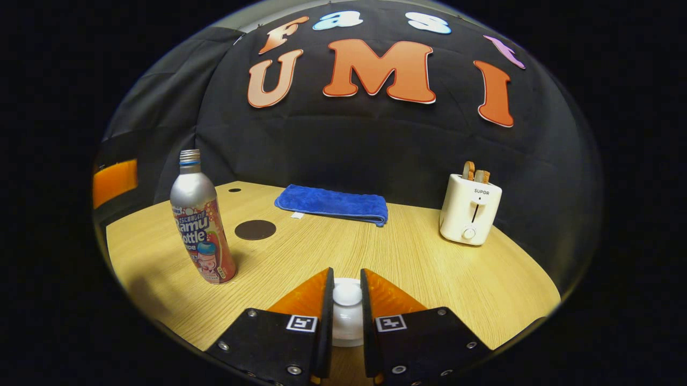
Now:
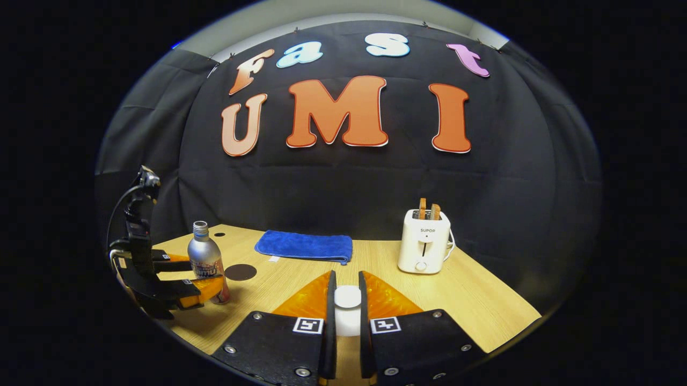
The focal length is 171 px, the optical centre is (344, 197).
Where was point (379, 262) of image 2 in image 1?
[418, 228]
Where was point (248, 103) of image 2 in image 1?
[280, 58]
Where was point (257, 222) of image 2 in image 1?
[279, 177]
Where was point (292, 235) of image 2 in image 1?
[318, 192]
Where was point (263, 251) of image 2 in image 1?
[285, 206]
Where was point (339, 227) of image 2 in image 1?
[371, 187]
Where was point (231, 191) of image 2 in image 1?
[252, 144]
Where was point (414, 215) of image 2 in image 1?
[461, 177]
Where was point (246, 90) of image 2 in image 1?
[278, 49]
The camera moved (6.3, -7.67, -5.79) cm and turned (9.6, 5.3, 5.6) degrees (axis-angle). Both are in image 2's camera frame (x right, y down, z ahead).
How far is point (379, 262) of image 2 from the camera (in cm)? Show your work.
Match in image 1: (418, 228)
Lens distortion: too large to triangulate
Depth by eye ≈ 46.6 cm
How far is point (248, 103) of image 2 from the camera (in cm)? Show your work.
Match in image 1: (280, 58)
Lens distortion: too large to triangulate
Depth by eye ≈ 57.8 cm
